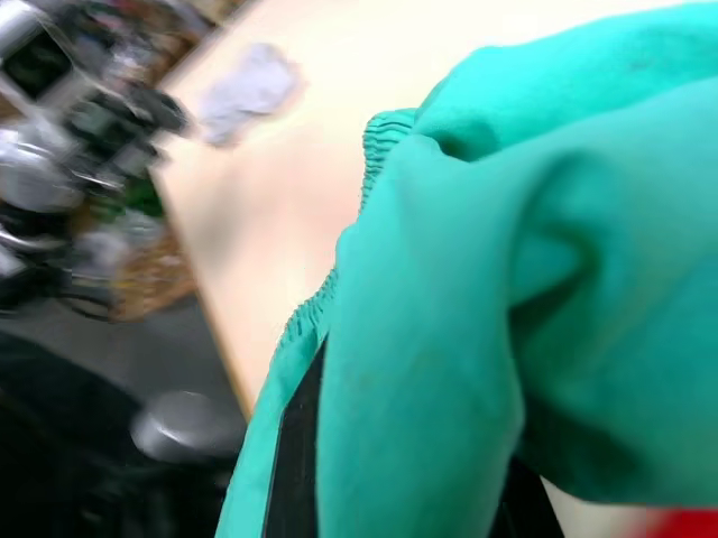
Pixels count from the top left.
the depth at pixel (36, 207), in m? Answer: 0.372
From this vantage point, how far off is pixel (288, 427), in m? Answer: 0.068
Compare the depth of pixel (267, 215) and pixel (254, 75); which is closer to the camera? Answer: pixel (267, 215)
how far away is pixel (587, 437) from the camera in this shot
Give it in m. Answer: 0.063
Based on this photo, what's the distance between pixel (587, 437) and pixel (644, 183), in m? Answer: 0.038
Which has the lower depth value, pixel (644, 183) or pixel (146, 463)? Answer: pixel (644, 183)
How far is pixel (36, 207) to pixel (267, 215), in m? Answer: 0.194
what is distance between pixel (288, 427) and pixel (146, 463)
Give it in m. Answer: 0.418
